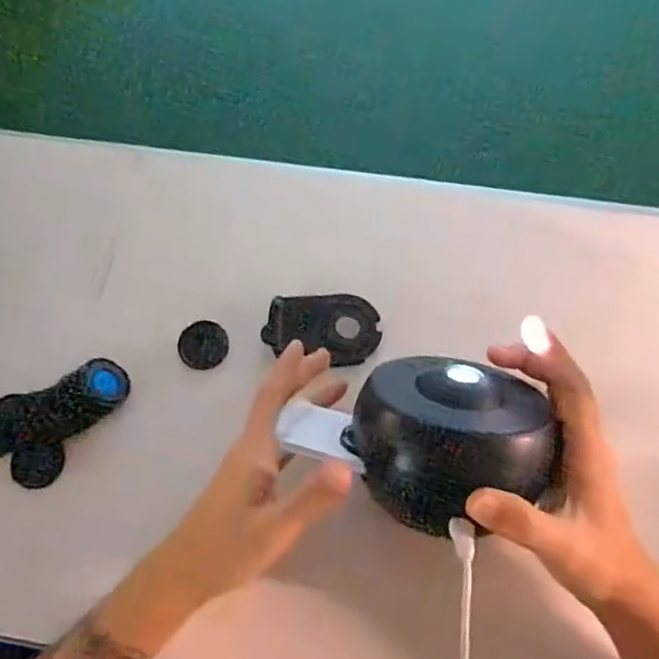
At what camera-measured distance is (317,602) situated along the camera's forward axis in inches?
16.95

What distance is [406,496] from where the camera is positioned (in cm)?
33.9

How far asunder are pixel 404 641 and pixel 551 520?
173mm

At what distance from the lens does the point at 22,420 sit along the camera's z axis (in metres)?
0.448

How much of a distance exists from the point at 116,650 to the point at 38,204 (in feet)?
1.169

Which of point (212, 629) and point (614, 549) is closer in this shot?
point (614, 549)

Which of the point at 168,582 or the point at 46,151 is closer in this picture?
the point at 168,582

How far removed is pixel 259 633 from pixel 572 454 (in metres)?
0.231

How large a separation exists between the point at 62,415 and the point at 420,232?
329 millimetres

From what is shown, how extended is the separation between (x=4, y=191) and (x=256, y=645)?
407 mm

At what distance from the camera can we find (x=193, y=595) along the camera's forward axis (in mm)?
356

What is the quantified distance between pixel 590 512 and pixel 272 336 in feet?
0.815

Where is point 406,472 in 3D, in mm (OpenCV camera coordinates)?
(42, 78, 340)

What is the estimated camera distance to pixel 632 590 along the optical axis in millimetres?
338

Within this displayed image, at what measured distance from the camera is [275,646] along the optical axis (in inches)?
15.99

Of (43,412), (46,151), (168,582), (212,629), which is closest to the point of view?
(168,582)

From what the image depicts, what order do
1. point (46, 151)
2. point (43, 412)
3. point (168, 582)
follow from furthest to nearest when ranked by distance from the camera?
point (46, 151)
point (43, 412)
point (168, 582)

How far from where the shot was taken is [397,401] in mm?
354

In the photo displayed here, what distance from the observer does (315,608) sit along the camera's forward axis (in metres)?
0.428

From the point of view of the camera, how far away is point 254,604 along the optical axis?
41.7 centimetres

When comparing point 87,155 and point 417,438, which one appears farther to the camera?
point 87,155

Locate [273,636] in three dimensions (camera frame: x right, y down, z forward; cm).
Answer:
(-3.7, 20.3, 41.0)

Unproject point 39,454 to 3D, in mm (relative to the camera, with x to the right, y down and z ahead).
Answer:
(-212, 92, 451)
